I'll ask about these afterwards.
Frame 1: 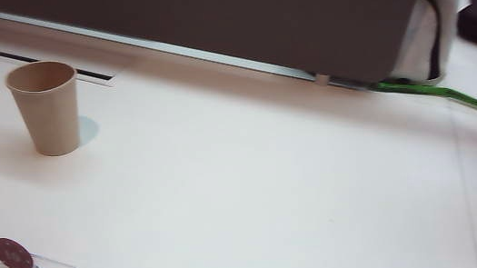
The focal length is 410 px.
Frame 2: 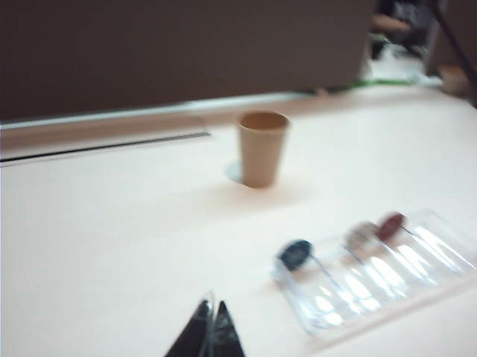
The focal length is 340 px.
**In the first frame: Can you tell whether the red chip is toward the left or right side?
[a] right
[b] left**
[b] left

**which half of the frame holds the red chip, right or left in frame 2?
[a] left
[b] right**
[b] right

